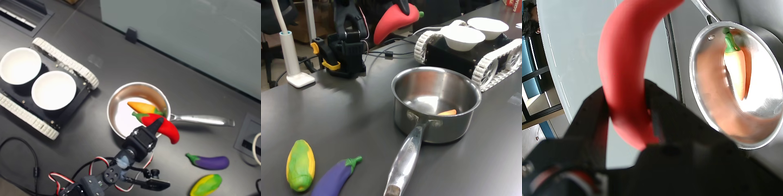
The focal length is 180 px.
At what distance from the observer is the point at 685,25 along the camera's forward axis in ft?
1.432

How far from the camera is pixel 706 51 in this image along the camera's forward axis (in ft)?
1.031

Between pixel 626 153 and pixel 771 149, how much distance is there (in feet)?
1.576

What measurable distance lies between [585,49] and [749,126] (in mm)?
431

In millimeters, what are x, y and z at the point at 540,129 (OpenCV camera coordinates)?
(-2734, 771, 3681)

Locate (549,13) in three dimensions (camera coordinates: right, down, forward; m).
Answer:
(-0.252, -0.218, 0.340)

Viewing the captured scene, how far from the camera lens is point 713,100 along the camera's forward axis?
0.355 meters

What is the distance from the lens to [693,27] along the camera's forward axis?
1.341ft

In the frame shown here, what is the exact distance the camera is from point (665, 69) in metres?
0.554

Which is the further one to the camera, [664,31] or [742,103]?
[664,31]

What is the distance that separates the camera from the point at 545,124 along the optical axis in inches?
146.05

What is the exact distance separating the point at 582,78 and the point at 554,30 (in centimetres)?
15.9

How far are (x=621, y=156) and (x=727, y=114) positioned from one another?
410mm

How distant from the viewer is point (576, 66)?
43.2cm

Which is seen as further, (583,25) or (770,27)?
(583,25)

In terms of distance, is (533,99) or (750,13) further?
(533,99)

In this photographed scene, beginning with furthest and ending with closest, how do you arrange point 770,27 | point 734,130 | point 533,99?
1. point 533,99
2. point 734,130
3. point 770,27

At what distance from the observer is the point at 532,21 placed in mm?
848

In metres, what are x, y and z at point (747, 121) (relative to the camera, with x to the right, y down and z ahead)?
(0.207, 0.047, 0.316)

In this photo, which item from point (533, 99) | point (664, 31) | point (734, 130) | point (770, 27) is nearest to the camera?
point (770, 27)

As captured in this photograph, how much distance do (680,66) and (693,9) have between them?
0.197m

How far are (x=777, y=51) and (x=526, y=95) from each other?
14.481 feet

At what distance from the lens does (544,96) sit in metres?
3.655
